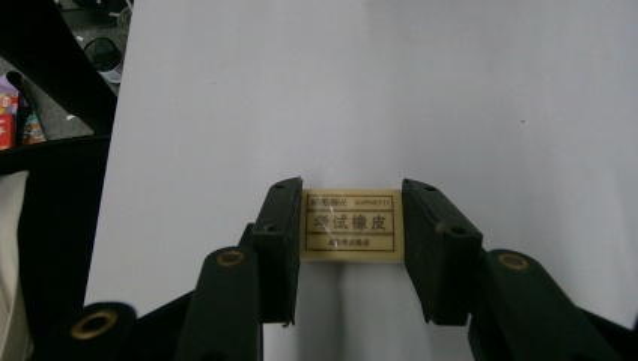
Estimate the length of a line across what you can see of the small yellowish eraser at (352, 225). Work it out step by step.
Actual size: about 1.8 cm
Edges: (352, 190), (352, 260)
Size in the image = 260 - 190 = 70 px
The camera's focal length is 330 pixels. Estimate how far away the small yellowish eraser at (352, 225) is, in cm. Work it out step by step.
Depth = focal length * actual size / size in the image = 330 * 1.8 / 70 = 8.5 cm
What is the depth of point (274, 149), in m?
0.126
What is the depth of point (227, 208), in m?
0.121
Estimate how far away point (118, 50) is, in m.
0.878
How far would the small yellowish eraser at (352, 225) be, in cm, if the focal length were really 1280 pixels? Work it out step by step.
Depth = focal length * actual size / size in the image = 1280 * 1.8 / 70 = 32.9 cm
